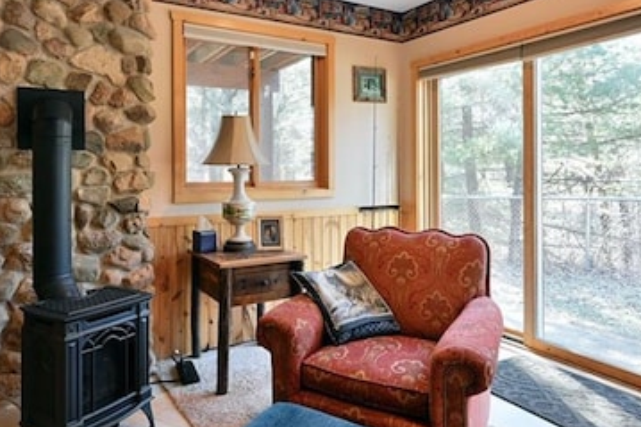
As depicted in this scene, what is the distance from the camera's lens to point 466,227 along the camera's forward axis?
3.68 m

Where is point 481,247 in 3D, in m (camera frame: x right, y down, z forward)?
(0.74, 0.15, 2.32)

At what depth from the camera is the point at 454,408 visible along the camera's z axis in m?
1.70

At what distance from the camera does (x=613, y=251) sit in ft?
9.50

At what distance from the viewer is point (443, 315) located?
89.1 inches

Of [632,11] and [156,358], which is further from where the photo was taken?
[156,358]

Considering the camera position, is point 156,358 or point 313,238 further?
point 313,238

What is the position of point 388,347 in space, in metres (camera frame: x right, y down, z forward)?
(0.27, 0.56, 2.09)

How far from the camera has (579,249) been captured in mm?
3045

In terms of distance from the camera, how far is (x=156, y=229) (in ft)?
9.50

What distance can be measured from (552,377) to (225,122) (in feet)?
7.81

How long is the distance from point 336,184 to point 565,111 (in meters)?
1.58

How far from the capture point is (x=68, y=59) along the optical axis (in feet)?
7.80

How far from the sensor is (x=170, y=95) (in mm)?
2857

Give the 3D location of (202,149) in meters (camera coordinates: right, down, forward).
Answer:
(-0.80, -0.44, 3.09)

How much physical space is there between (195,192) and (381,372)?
173 centimetres

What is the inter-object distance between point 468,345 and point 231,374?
1591mm

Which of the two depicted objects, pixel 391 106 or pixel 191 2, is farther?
pixel 391 106

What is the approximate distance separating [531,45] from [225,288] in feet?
7.81

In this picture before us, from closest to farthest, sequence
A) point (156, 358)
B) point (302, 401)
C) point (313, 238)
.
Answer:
point (302, 401), point (156, 358), point (313, 238)

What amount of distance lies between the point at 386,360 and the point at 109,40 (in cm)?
219

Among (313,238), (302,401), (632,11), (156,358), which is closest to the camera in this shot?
(302,401)

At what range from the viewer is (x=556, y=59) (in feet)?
9.85
